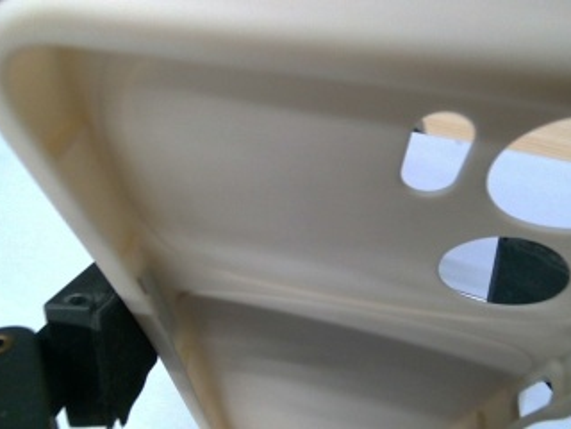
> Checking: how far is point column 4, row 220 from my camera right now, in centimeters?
I'd say 33.8 centimeters.
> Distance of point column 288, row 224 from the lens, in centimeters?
The camera is 6.7 centimeters from point column 288, row 224.
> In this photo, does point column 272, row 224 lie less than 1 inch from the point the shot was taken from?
Nope.
